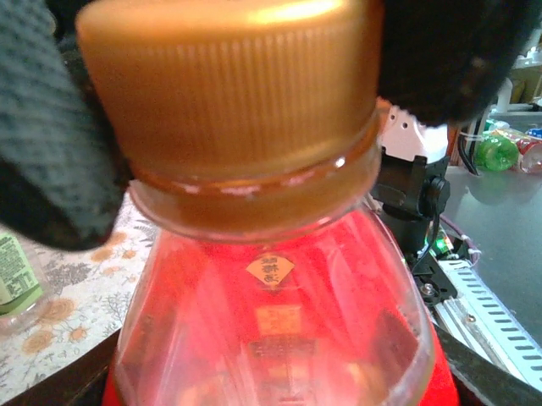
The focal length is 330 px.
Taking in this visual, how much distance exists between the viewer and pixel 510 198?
59.4cm

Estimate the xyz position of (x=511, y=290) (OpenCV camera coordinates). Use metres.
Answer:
(0.288, 0.106, 0.392)

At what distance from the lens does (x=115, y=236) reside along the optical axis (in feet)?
1.675

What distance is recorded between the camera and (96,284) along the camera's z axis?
417 mm

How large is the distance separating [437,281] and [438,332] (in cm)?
36.9

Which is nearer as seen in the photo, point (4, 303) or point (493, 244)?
point (4, 303)

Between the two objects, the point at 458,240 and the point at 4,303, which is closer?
the point at 4,303

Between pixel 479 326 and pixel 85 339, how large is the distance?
414 millimetres

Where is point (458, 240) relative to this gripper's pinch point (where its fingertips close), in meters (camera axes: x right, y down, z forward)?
(0.267, 0.022, 0.375)

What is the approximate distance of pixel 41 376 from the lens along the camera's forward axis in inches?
12.09

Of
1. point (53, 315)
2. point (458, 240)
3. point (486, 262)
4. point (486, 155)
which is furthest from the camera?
point (486, 155)

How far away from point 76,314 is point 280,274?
0.396 metres

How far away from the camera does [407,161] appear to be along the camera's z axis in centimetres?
36.7

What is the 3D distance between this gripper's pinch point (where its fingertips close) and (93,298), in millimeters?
380

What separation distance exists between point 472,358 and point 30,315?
1.485ft

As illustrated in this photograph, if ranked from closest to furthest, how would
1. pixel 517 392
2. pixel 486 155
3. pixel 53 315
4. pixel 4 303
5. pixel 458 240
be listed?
pixel 517 392 → pixel 4 303 → pixel 53 315 → pixel 458 240 → pixel 486 155

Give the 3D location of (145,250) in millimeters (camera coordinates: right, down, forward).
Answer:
(-183, 70, 479)

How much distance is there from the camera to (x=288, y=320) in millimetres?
67

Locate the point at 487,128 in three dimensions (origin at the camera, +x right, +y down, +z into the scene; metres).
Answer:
(0.512, -0.174, 0.776)

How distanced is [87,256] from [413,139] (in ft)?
1.488

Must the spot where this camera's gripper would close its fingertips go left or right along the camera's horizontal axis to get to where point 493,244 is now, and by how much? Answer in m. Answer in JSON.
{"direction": "right", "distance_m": 0.320}

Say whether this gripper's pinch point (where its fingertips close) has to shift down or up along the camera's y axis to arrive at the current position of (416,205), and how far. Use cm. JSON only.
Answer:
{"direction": "up", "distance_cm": 3.0}

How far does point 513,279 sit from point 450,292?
10.0cm

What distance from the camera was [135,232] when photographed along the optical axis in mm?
522

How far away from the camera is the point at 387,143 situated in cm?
37.5

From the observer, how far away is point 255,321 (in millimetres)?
68

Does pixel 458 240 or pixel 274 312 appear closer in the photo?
pixel 274 312
